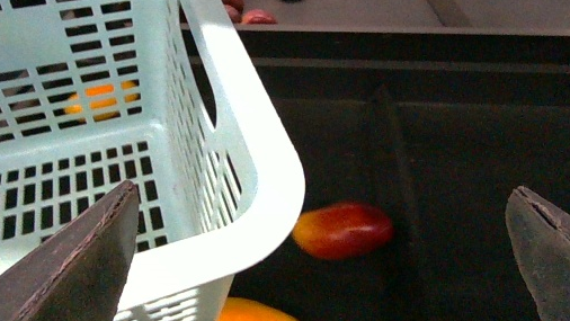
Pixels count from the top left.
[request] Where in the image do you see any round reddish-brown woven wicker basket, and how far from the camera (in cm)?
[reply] no round reddish-brown woven wicker basket in view
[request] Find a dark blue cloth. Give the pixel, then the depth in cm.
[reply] can't see any dark blue cloth
[request] How far above or below the gripper's pointing line is the reddish mango at pixel [345, 230] in the wrist camera image (cm)?
[reply] down by 30.6
[request] At which pixel can you see the basket, and how far away, in cm?
[reply] [251, 162], 17.9 cm
